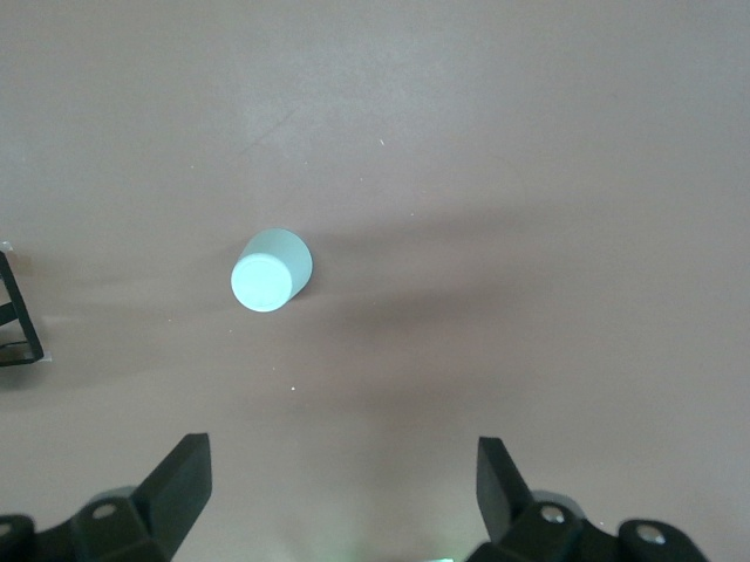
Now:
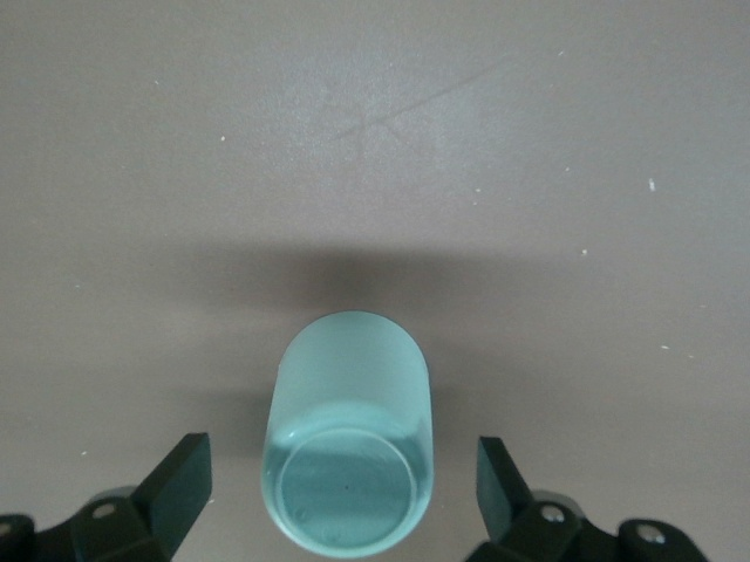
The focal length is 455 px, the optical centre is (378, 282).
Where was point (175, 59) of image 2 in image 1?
[163, 139]
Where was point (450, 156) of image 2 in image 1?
[289, 152]
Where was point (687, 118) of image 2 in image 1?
[388, 110]
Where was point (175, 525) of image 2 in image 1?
on the gripper
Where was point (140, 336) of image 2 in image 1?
[180, 263]
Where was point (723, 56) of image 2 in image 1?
[394, 80]
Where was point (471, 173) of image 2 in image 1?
[301, 157]
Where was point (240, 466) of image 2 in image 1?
[239, 312]
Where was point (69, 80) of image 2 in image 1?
[123, 159]
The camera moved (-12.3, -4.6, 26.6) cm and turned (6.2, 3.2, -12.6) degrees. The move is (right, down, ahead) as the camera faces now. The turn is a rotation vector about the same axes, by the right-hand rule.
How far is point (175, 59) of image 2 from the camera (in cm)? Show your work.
Match in image 1: (163, 139)
Lens distortion: small
Corrected for the turn = (163, 139) rotated by (-6.2, -3.2, 12.6) degrees = (170, 143)
Disparity in y = 143 − 59 = 84 px
Pixels from centre = 143 − 282 = -139 px
Depth = (focal length × move down − pixels from centre × move ahead) / disparity = (455 × (-4.6) − (-139) × 26.6) / 84 = (-2093 − (-3697.4)) / 84 = 1604.4 / 84 = 19.1 cm
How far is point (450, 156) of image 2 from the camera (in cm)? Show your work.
Match in image 1: (289, 152)
Lens distortion: small
Corrected for the turn = (289, 152) rotated by (-6.2, -3.2, 12.6) degrees = (290, 184)
Disparity in x = 290 − 450 = -160 px
Pixels from centre = 290 − 378 = -88 px
Depth = (focal length × move right − pixels from centre × move ahead) / disparity = (455 × (-12.3) − (-88) × 26.6) / (-160) = (-5596.5 − (-2340.8)) / (-160) = -3255.7 / (-160) = 20.3 cm
